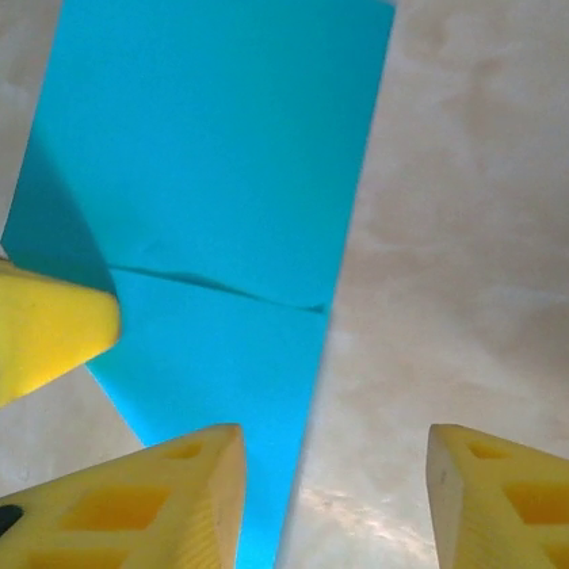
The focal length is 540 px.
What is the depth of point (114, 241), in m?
0.17
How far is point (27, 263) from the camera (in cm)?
16.6
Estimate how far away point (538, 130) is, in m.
0.14
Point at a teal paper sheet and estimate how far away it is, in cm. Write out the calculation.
Position in the image: (190, 172)
Edges: (8, 218), (334, 288)
Span in the image = sqrt((334 - 8)**2 + (288 - 218)**2) = 333 px
Physical span ~ 10.5 cm
Depth = focal length * physical span / span in the image = 540 * 10.5 / 333 = 17.0 cm
